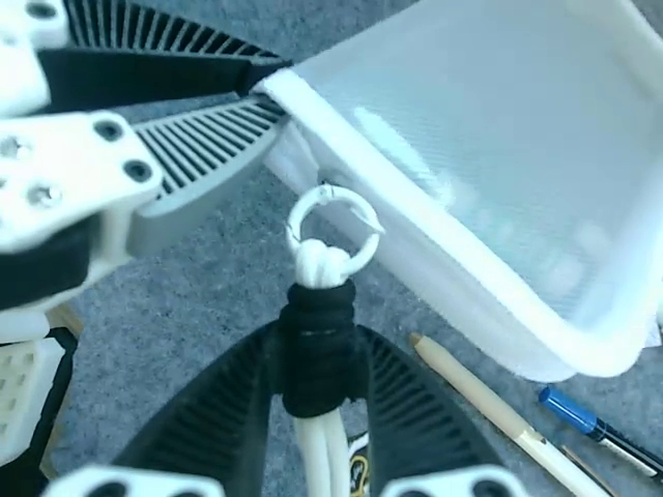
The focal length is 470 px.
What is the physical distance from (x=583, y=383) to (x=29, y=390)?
25.6cm

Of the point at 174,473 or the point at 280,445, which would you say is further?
the point at 280,445

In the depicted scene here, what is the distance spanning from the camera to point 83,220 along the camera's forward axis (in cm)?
9.2

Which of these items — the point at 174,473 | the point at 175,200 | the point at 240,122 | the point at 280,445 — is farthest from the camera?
the point at 280,445

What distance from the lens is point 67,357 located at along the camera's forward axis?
22.2cm

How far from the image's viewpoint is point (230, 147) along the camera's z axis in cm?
12.3

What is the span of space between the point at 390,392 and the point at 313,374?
22mm

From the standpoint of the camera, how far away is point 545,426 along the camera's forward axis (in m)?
0.22

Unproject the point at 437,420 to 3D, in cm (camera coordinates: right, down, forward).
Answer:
(1.8, 3.4, 9.2)

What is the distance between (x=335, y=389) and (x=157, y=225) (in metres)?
0.06

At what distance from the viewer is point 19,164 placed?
0.09 m

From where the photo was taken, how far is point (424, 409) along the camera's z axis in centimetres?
9.5

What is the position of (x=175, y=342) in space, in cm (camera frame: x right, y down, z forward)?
(-8.1, 4.5, 22.5)

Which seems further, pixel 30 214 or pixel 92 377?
pixel 92 377

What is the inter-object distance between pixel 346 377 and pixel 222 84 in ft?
0.35

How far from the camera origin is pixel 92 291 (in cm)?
22.7

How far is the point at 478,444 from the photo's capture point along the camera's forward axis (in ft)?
0.28

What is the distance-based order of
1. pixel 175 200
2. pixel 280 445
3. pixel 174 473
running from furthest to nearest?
pixel 280 445
pixel 175 200
pixel 174 473

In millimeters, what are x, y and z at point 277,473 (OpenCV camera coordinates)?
(-31, 104, 217)

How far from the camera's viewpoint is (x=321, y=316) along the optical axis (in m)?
0.12

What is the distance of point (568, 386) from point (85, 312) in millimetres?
236

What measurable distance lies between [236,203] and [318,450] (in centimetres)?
14.4
